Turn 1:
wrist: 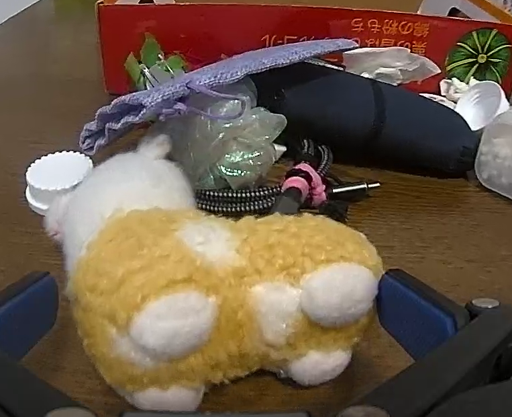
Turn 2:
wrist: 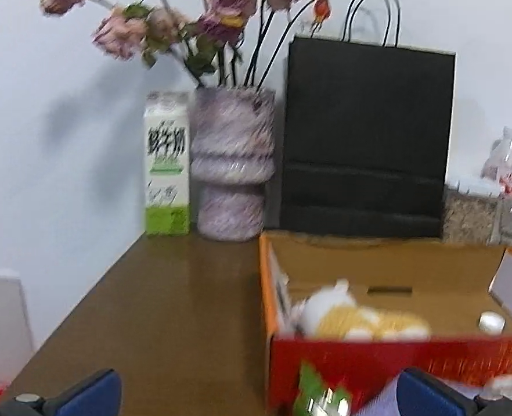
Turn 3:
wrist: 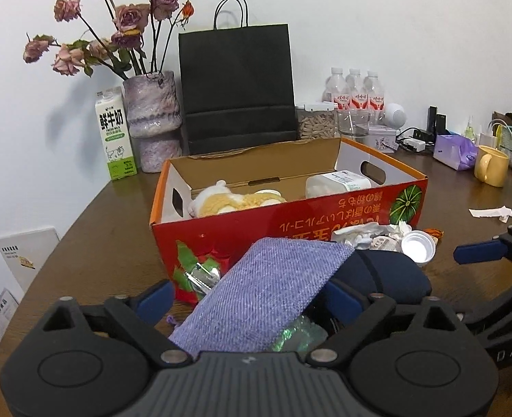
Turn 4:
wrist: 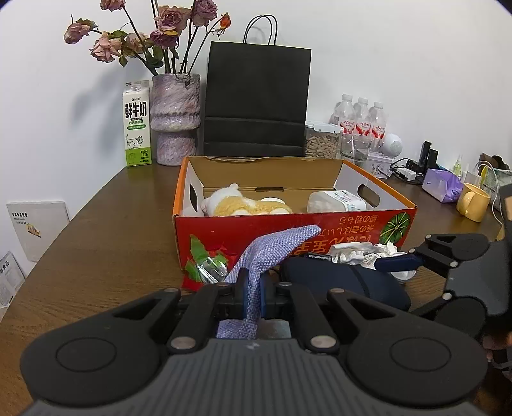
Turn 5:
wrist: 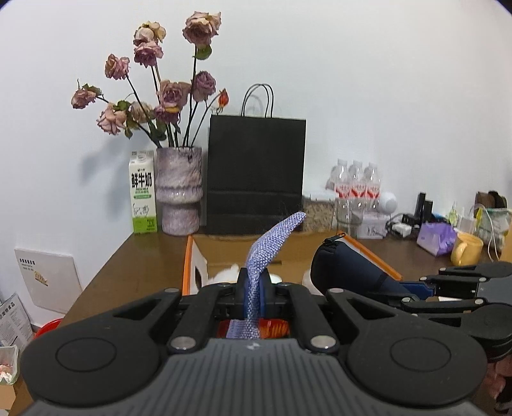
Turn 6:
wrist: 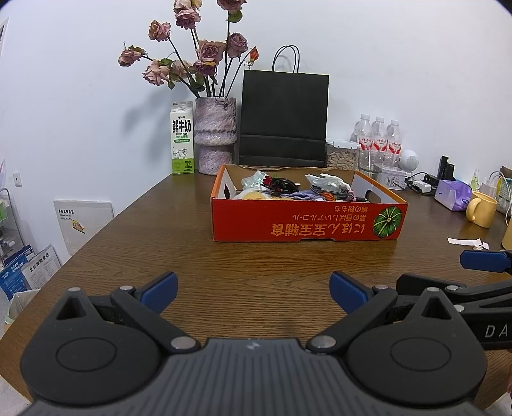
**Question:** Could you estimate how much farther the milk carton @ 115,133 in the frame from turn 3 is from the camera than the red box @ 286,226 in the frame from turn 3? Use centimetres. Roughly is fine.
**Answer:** 30 cm.

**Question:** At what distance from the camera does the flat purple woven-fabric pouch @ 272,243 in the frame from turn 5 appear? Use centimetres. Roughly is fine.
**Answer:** 15 cm.

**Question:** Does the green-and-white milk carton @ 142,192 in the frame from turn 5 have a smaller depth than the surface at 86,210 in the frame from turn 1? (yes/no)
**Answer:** No.

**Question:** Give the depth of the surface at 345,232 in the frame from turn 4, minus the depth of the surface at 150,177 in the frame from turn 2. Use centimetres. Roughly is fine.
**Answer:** -42 cm.

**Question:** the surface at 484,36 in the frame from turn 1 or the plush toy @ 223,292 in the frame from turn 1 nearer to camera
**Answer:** The plush toy @ 223,292 in the frame from turn 1.

